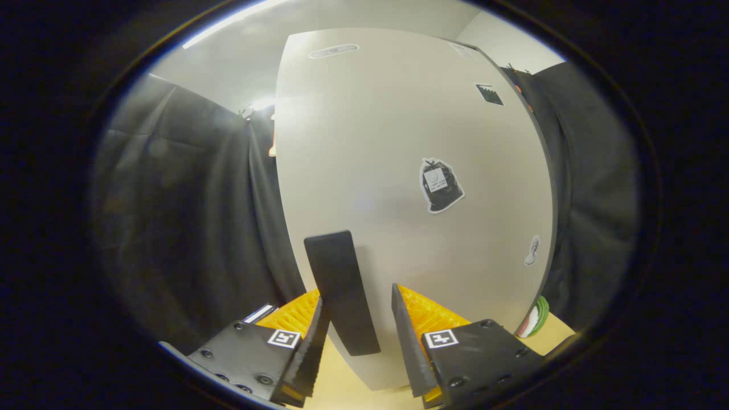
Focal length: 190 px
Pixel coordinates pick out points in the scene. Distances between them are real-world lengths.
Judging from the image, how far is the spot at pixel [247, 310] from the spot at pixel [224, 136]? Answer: Straight line: 85.1 cm.
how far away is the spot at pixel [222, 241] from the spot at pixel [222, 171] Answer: I get 32.4 cm.
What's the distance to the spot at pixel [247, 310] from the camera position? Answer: 51.6 cm or so.
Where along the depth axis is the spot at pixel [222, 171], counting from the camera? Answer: About 57.9 cm from the camera.
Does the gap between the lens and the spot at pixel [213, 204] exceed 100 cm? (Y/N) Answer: N
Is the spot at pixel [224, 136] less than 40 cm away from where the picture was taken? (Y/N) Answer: N
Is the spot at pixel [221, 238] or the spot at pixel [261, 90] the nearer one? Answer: The spot at pixel [221, 238] is the nearer one.
